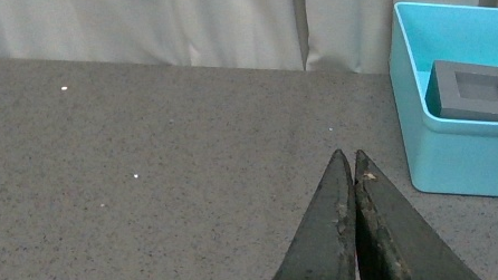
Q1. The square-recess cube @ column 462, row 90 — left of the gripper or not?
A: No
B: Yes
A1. A

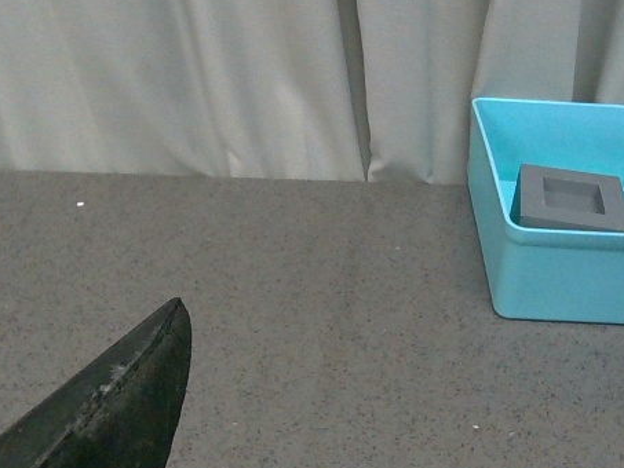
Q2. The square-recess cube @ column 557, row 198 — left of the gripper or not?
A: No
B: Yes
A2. A

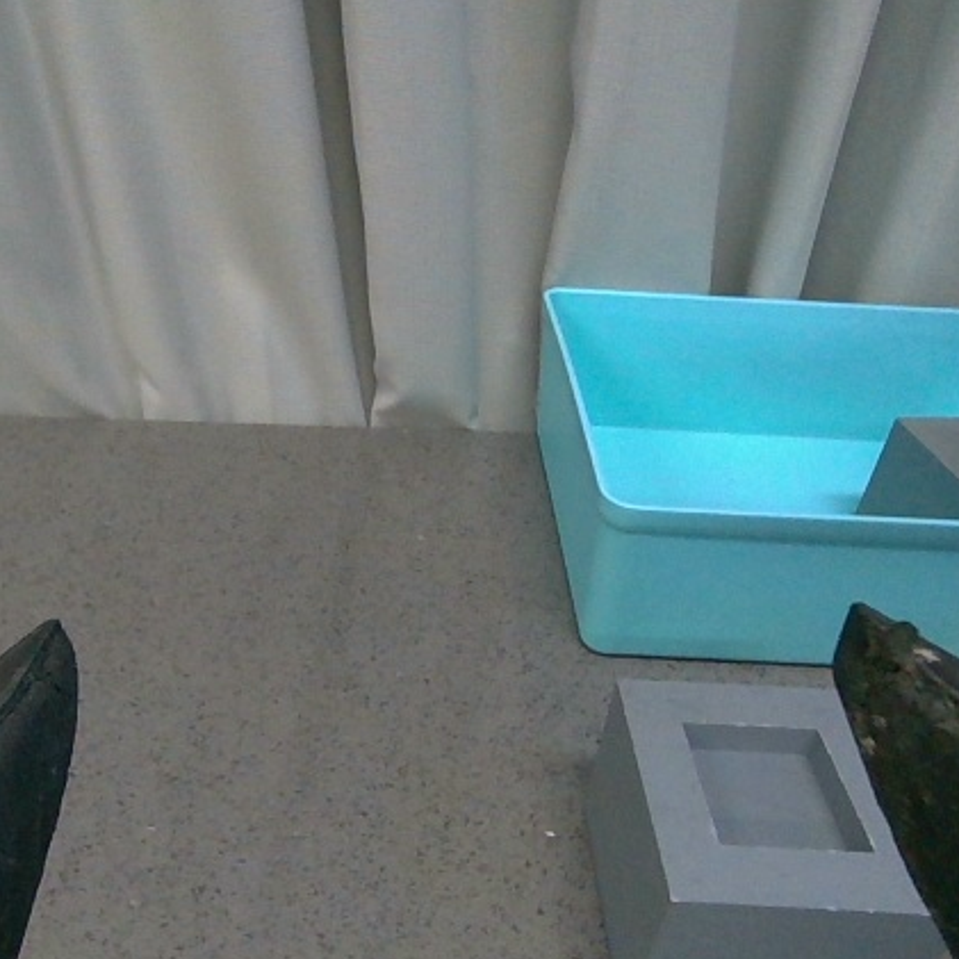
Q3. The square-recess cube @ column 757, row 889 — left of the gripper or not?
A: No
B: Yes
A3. A

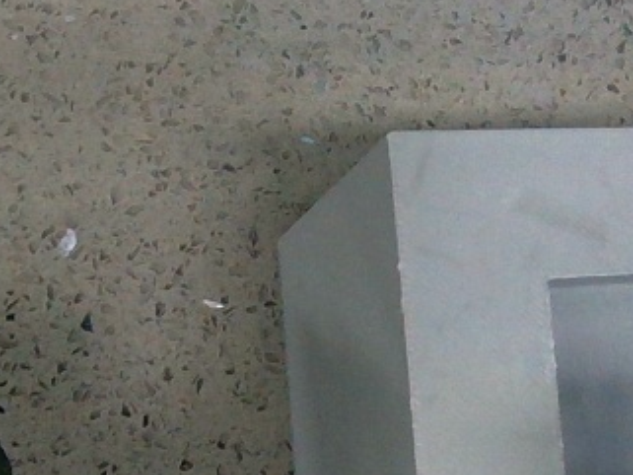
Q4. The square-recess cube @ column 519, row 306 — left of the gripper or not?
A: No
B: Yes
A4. A

